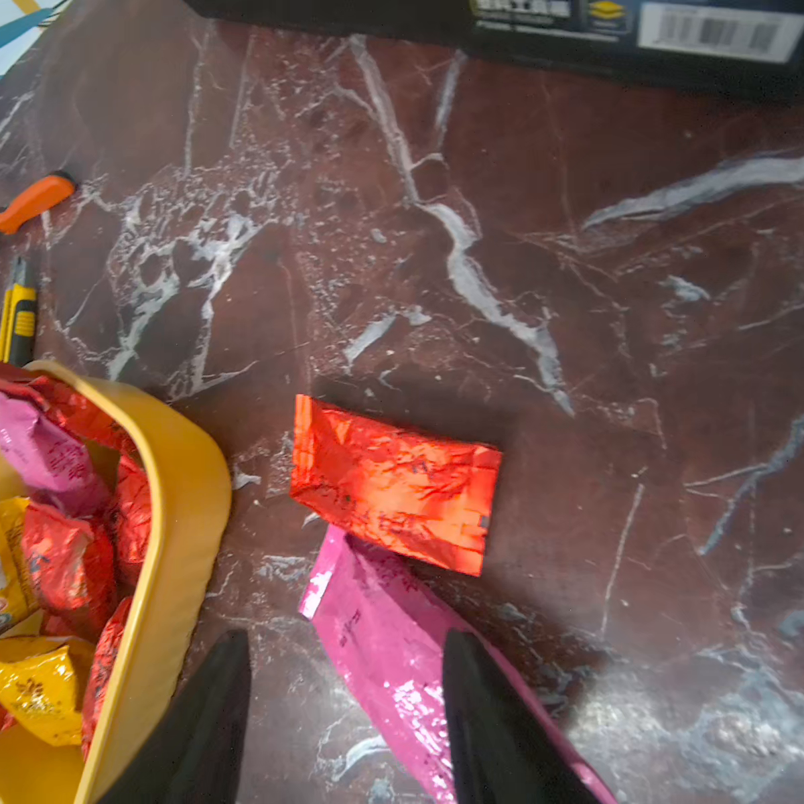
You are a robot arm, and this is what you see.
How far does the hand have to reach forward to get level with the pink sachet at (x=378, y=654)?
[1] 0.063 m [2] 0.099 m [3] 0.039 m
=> [1]
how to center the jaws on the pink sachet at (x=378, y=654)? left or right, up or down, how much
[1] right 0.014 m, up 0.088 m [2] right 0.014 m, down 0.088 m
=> [2]
